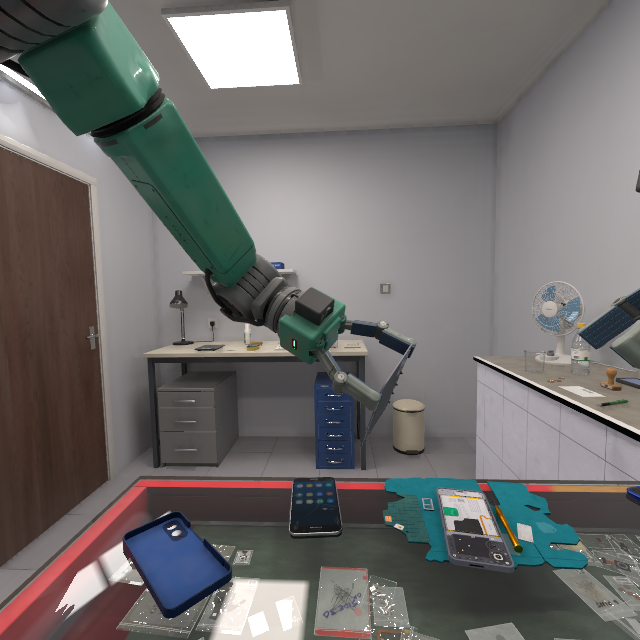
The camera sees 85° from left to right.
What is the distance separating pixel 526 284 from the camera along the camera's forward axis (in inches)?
93.92

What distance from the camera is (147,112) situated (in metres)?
0.276

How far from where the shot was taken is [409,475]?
7.820ft

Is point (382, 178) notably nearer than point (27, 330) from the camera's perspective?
No

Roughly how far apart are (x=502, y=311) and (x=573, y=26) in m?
1.740

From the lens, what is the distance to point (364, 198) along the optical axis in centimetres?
288.4

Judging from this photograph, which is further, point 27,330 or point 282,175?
point 282,175

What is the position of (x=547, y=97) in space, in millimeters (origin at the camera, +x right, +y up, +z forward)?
(1393, 1363, 2116)

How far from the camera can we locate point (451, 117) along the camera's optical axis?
105.15 inches

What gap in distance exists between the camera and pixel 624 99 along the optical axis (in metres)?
1.552

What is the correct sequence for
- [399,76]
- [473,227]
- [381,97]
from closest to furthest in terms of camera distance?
[399,76]
[381,97]
[473,227]

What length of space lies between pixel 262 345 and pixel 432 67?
2165mm

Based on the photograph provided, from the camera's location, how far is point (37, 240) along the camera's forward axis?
6.077 feet

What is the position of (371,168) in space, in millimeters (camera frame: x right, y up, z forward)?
(427, 1255, 2863)

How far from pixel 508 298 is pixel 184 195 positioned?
2.800m

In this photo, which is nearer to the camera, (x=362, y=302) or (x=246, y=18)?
(x=246, y=18)

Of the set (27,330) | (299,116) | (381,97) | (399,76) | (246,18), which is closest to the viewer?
(246,18)

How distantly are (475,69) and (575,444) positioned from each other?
2162mm

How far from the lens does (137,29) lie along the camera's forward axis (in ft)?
5.684

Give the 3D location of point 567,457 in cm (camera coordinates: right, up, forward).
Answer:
(82.6, -45.9, 115.3)

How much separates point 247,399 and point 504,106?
10.066 ft

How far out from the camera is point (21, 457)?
1.740 metres

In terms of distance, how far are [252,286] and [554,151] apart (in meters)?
2.398
